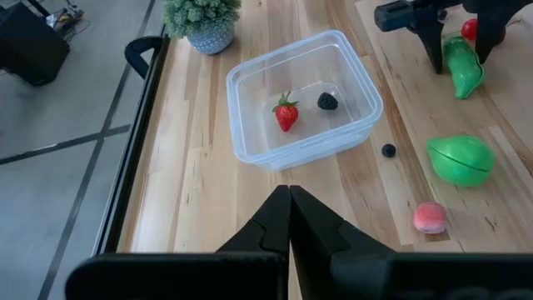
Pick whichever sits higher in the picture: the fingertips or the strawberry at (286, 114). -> the strawberry at (286, 114)
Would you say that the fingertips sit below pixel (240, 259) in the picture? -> no
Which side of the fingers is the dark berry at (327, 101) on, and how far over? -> right by 68mm
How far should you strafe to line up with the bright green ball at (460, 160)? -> right by 163mm
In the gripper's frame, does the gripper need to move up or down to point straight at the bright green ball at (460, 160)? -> down
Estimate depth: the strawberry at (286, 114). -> approx. 356mm
